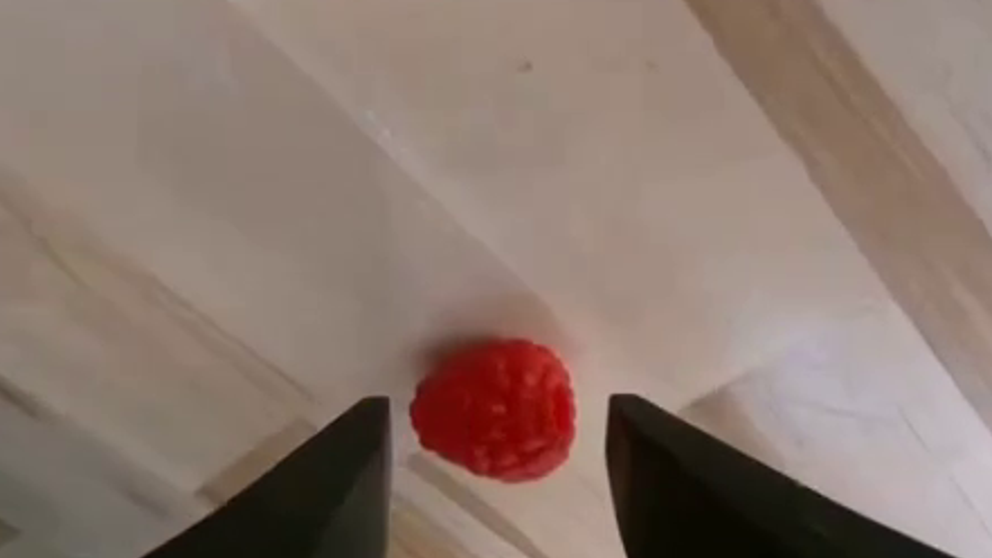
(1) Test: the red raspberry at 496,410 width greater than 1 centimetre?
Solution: yes
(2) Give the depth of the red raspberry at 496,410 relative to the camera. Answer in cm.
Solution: 11.6 centimetres
